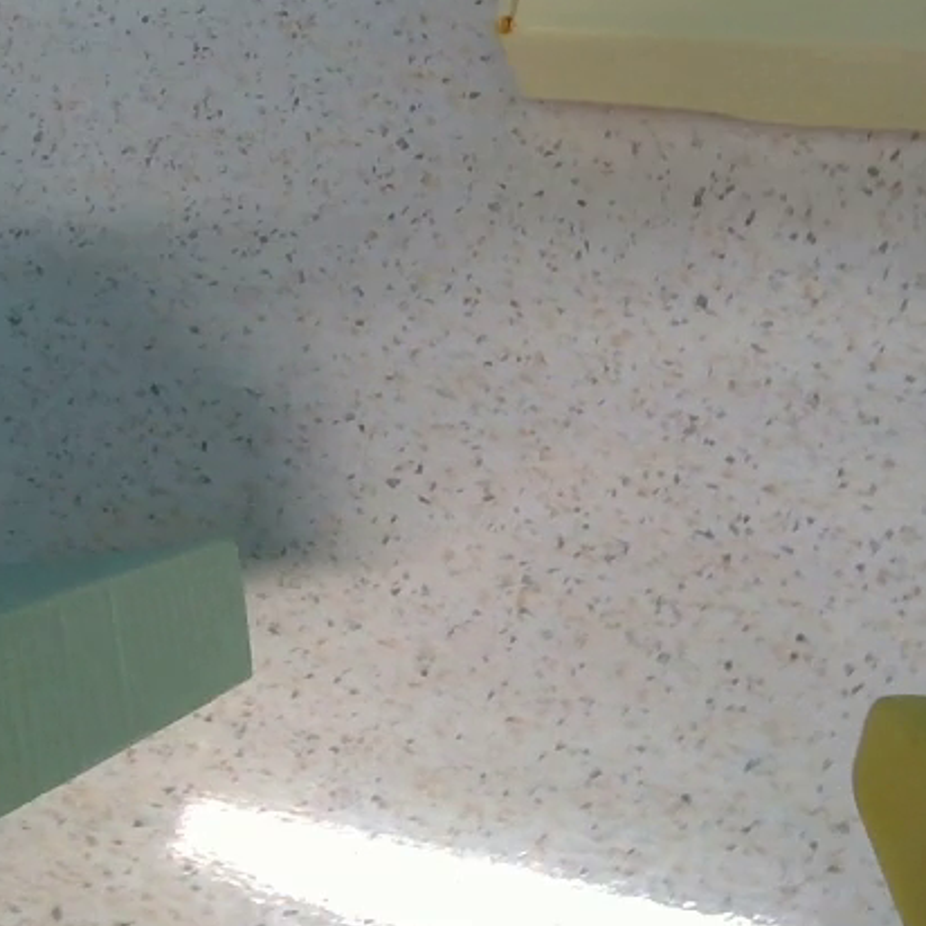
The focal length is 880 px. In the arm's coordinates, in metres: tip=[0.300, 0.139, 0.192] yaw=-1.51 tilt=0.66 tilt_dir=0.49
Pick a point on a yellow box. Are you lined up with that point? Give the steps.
Yellow box: at (808, 1)
Going straight down, the gripper lands at: (600, 603)
Offset right in the image ≈ 0.062 m
Offset up in the image ≈ 0.151 m
Image right, in the arm's axes = (cos(yaw), sin(yaw)) = (cos(-1.51), sin(-1.51)) = (0.061, -0.998)
Image up, in the arm's axes = (-sin(yaw), cos(yaw)) = (0.998, 0.061)
Move = offset right * image right + offset up * image up = 0.062 * (0.061, -0.998) + 0.151 * (0.998, 0.061) = (0.154, -0.053) m
Goal = tip + move = (0.300, 0.139) + (0.154, -0.053) = (0.454, 0.086) m
Length of the move = sqrt(0.154^2 + (-0.053)^2) = 0.163 m
Lined up (within 0.02 m)? 0.163 >= 0.02, so no
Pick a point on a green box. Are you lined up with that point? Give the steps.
Green box: at (41, 666)
Going straight down, the gripper lands at: (600, 603)
Offset right in the image ≈ -0.101 m
Offset up in the image ≈ -0.005 m
Image right, in the arm's axes = (cos(yaw), sin(yaw)) = (cos(-1.51), sin(-1.51)) = (0.061, -0.998)
Image up, in the arm's axes = (-sin(yaw), cos(yaw)) = (0.998, 0.061)
Move = offset right * image right + offset up * image up = -0.101 * (0.061, -0.998) + (-0.005) * (0.998, 0.061) = (-0.011, 0.100) m
Goal = tip + move = (0.300, 0.139) + (-0.011, 0.100) = (0.289, 0.239) m
Length of the move = sqrt((-0.011)^2 + 0.100^2) = 0.101 m
Lined up (within 0.02 m)? 0.101 >= 0.02, so no
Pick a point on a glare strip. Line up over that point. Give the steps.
Glare strip: at (421, 879)
Going straight down, the gripper lands at: (600, 603)
Offset right in the image ≈ -0.058 m
Offset up in the image ≈ -0.087 m
Image right, in the arm's axes = (cos(yaw), sin(yaw)) = (cos(-1.51), sin(-1.51)) = (0.061, -0.998)
Image up, in the arm's axes = (-sin(yaw), cos(yaw)) = (0.998, 0.061)
Move = offset right * image right + offset up * image up = -0.058 * (0.061, -0.998) + (-0.087) * (0.998, 0.061) = (-0.090, 0.053) m
Goal = tip + move = (0.300, 0.139) + (-0.090, 0.053) = (0.210, 0.192) m
Length of the move = sqrt((-0.090)^2 + 0.053^2) = 0.104 m
Lined up before moving (within 0.02 m)? 0.104 >= 0.02, so no
